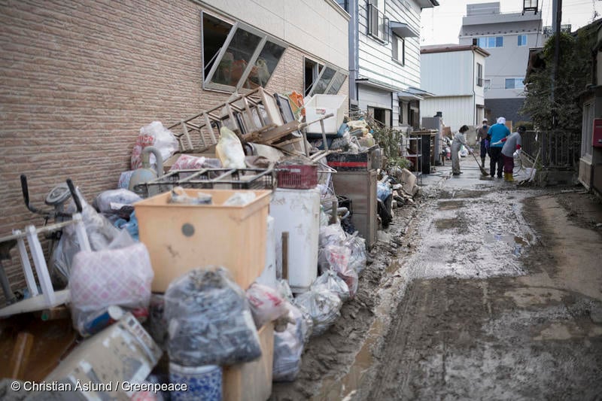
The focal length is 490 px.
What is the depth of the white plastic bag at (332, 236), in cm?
568.6
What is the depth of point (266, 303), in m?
3.240
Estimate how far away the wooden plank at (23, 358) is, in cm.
323.8
